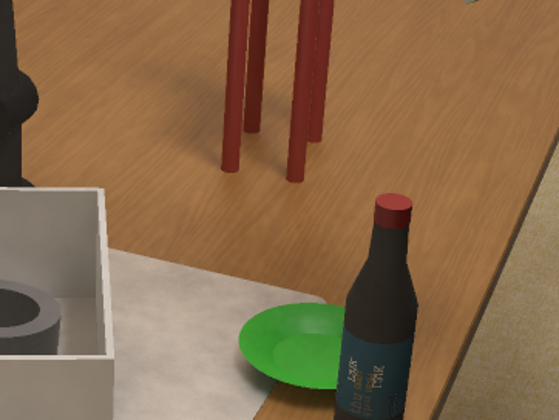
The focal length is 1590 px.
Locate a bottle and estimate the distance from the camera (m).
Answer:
[377, 338], 1.301 m

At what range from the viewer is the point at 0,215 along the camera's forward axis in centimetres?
149.7

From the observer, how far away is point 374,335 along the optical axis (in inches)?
51.17

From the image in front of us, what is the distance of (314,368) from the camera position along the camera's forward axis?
1.464 meters

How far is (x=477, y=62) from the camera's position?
7.220 ft

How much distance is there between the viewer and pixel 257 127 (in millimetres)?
1935

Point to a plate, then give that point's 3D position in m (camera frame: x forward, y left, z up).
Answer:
(295, 343), at (1.500, -0.015, -0.126)

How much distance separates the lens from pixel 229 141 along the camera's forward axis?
5.958 feet

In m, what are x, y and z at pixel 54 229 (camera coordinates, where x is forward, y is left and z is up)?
(1.511, 0.214, -0.018)

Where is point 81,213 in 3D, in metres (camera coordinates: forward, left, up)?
(1.507, 0.188, -0.004)

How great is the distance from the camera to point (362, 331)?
130.3cm

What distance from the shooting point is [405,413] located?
4.659ft
